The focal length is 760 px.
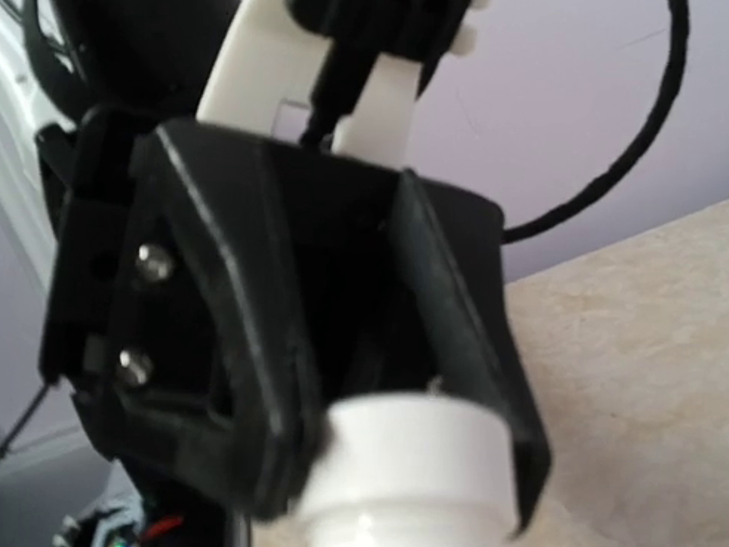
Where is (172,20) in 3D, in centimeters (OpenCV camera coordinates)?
(-5.6, -7.3, 21.0)

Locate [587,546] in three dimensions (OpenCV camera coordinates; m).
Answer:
(0.120, 0.147, 0.382)

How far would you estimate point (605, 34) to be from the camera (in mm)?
710

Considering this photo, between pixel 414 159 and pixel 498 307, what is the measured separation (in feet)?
2.009

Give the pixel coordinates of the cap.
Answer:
(414, 449)

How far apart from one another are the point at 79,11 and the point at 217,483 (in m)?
0.165

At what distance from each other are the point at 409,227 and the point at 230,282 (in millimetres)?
53

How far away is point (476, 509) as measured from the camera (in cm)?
8.2

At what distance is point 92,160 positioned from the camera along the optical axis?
154 mm

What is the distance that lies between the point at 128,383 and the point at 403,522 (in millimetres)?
78

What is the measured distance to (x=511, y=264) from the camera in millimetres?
774

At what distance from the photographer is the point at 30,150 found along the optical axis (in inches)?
11.74

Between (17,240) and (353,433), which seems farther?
(17,240)

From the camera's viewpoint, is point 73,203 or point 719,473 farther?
point 719,473

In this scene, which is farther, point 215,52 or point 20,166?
point 20,166

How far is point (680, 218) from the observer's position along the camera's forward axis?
30.87 inches

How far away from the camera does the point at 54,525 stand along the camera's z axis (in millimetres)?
586

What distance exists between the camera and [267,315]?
10.0 cm
